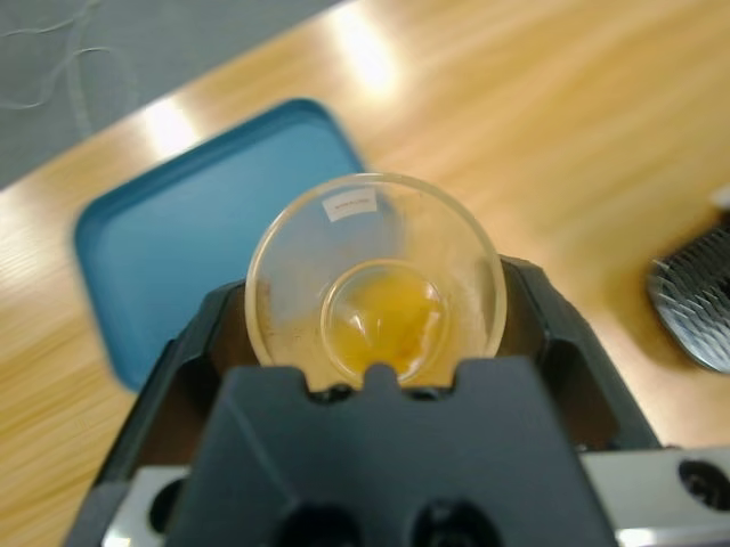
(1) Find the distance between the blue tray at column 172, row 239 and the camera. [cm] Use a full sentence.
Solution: Along the camera's viewing axis, the blue tray at column 172, row 239 is 26.6cm out.
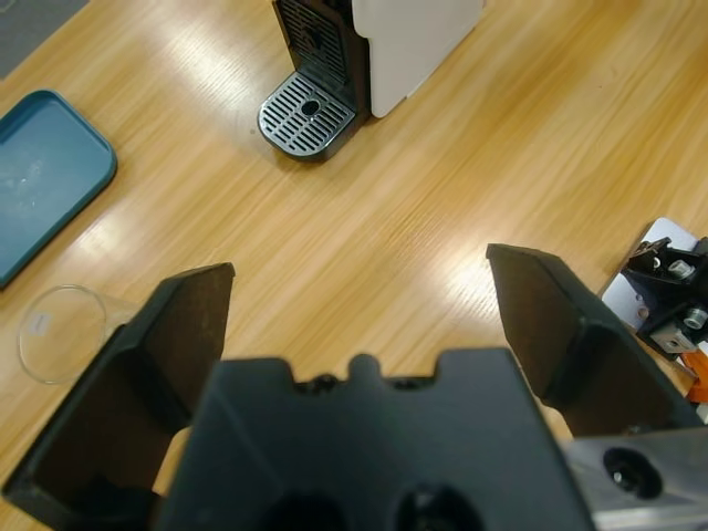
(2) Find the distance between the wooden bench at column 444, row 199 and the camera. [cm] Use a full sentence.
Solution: Along the camera's viewing axis, the wooden bench at column 444, row 199 is 32.6cm out.
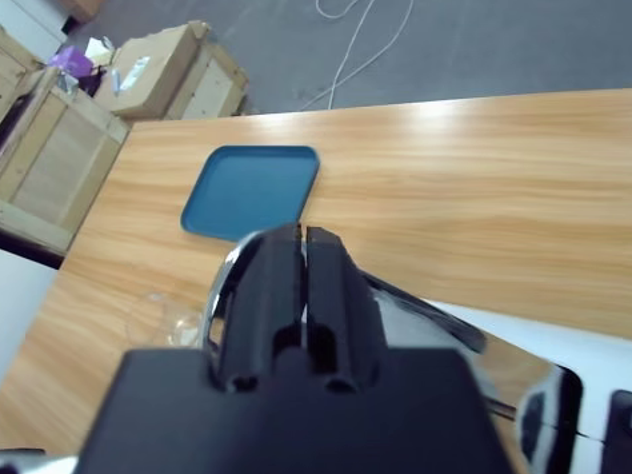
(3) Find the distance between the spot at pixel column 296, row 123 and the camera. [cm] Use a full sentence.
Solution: Along the camera's viewing axis, the spot at pixel column 296, row 123 is 66.4cm out.
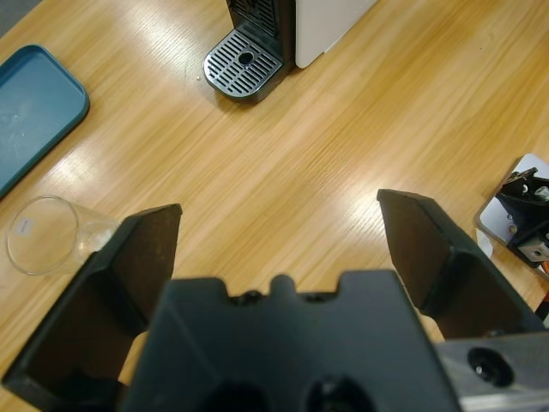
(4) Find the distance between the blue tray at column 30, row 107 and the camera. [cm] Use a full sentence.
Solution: Along the camera's viewing axis, the blue tray at column 30, row 107 is 33.4cm out.
